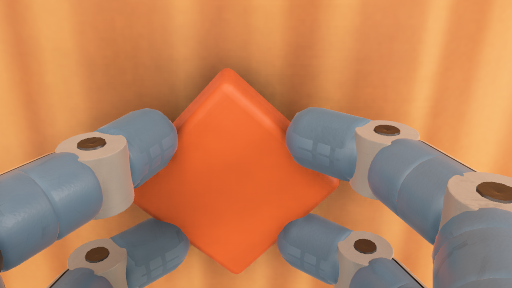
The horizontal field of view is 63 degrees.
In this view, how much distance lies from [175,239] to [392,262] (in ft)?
0.213

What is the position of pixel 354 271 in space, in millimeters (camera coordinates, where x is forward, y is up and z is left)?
(119, -36, -28)

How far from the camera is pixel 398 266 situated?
0.381ft

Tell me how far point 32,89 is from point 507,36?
163 millimetres

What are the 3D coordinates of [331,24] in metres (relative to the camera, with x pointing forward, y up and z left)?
(0.139, 0.039, -0.025)

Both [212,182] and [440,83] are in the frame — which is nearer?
[212,182]

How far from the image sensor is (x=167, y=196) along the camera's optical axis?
0.130 m

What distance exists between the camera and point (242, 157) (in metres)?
0.126

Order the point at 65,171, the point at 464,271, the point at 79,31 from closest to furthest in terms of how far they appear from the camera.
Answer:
the point at 464,271 < the point at 65,171 < the point at 79,31

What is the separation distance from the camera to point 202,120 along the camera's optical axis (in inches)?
4.75

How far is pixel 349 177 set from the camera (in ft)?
0.371

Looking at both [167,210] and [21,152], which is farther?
[21,152]

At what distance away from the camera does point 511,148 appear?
16.1cm

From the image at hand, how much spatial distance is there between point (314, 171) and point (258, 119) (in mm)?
24

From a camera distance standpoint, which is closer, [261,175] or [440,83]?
[261,175]

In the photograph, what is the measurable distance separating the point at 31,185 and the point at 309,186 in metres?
0.077

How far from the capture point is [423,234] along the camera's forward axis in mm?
89

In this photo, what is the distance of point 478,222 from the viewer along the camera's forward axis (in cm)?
7.0

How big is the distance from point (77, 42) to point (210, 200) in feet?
0.222

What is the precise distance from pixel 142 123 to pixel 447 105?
0.354ft

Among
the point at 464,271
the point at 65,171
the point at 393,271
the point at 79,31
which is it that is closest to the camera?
the point at 464,271

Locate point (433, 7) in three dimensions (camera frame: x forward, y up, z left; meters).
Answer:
(0.138, 0.045, -0.058)

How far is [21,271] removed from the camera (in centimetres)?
17.4
